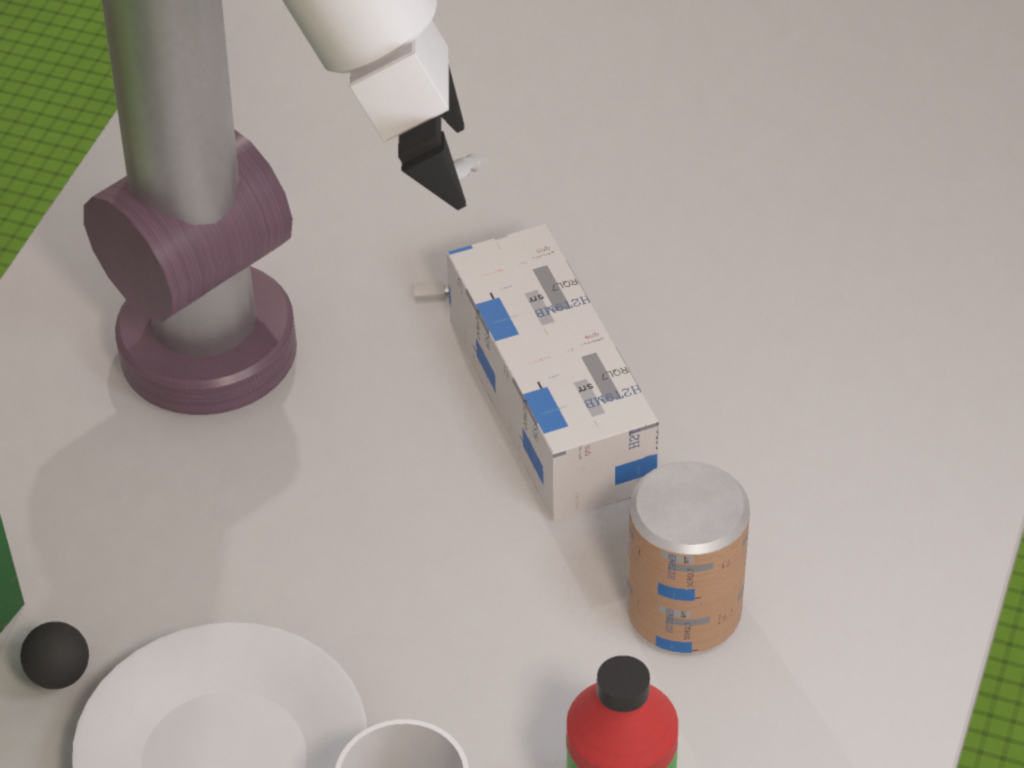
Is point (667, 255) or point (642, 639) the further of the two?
point (667, 255)

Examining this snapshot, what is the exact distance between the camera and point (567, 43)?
1995 millimetres

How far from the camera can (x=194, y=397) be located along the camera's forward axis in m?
1.72

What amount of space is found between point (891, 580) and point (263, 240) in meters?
0.47

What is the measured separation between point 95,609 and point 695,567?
1.307 ft

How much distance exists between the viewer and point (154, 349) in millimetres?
1730

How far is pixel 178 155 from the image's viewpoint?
5.183ft

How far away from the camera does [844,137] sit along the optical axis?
191.4 centimetres

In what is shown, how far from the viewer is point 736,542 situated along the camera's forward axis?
152.0 cm

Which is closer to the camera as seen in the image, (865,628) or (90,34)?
(865,628)

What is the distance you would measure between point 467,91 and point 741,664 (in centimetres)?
58.3

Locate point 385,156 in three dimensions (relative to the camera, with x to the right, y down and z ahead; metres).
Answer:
(-0.097, -0.174, 1.909)

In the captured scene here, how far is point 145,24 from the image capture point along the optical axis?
4.906ft

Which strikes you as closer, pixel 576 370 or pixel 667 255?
pixel 576 370

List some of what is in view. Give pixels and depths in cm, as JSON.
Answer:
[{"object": "bottle", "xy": [622, 721], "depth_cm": 140.0}, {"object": "can", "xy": [687, 556], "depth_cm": 151.1}]

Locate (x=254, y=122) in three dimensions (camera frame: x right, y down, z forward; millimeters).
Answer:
(-200, -203, 1938)

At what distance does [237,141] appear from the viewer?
65.43 inches

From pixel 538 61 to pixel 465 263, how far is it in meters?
0.31
